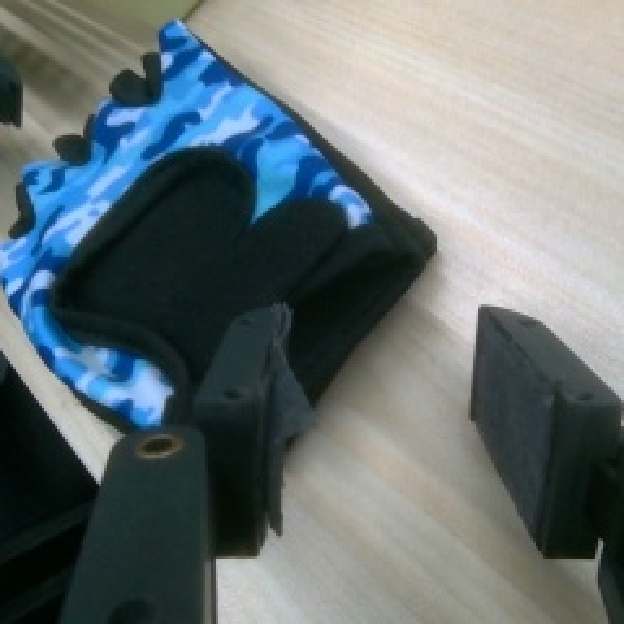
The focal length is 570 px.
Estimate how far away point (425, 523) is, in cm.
11.8
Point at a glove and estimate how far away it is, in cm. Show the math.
Location: (201, 214)
Endpoints: (76, 391), (308, 125)
Apparent size = √((308 − 76)² + (391 − 125)²) = 353 px
Physical size ≈ 8.2 cm
Distance = focal length × physical size / apparent size = 570 × 8.2 / 353 = 13.2 cm
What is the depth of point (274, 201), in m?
0.134
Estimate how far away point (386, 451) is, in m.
0.126
